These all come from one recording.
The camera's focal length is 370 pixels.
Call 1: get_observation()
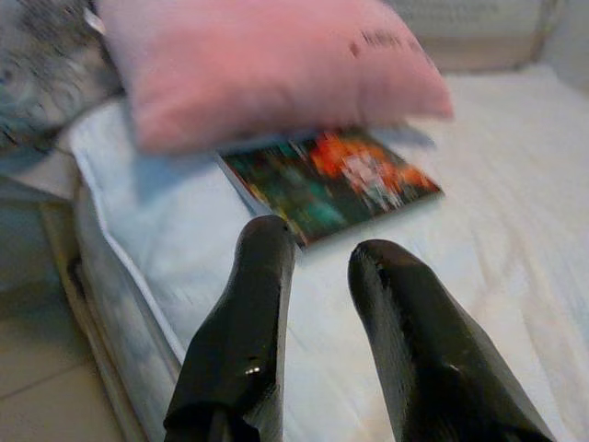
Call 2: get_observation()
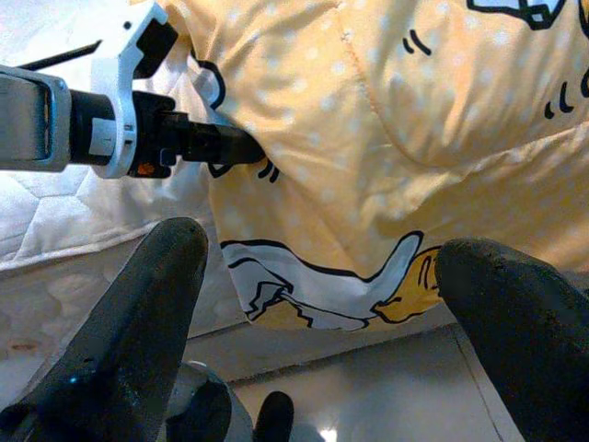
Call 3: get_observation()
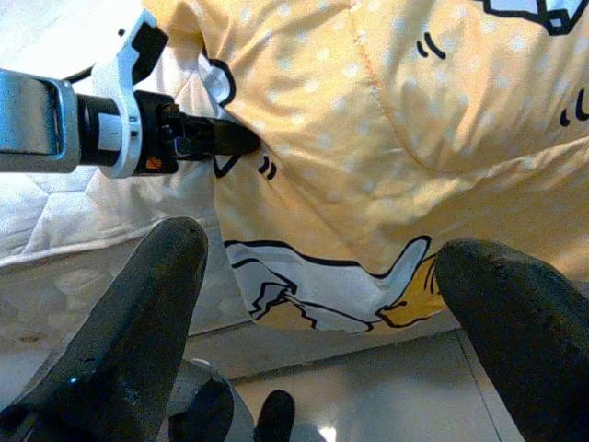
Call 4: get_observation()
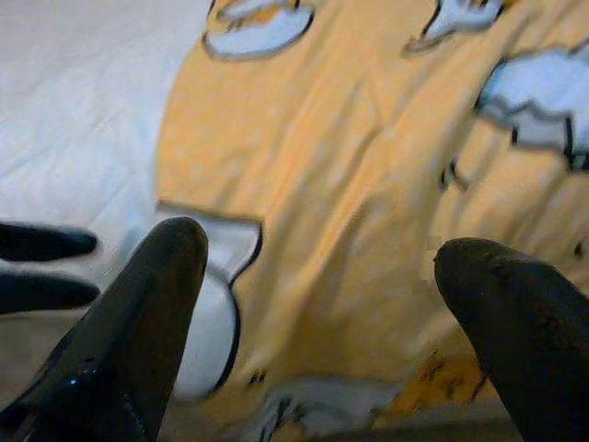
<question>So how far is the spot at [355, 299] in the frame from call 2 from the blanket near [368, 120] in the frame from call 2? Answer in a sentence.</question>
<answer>They're about 18.3 centimeters apart.</answer>
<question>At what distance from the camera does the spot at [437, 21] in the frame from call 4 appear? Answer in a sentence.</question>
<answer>I'd estimate 36.3 centimeters.</answer>
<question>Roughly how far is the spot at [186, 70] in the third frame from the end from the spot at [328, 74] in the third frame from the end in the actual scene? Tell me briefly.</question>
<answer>Looks like 16.3 centimeters.</answer>
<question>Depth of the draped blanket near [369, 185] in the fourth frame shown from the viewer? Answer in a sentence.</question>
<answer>The draped blanket near [369, 185] in the fourth frame shown sits about 25.7 centimeters away.</answer>
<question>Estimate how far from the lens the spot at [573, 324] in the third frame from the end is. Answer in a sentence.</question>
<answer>Its depth is about 6.2 centimeters.</answer>
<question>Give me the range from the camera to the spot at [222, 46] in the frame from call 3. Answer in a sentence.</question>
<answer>It's 28.8 centimeters away.</answer>
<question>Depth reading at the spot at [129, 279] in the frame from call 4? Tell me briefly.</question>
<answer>7.1 centimeters from the camera.</answer>
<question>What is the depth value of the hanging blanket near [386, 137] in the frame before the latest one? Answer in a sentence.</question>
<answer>It's 27.0 centimeters away.</answer>
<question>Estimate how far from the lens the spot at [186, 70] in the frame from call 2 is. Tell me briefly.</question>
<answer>Around 35.6 centimeters.</answer>
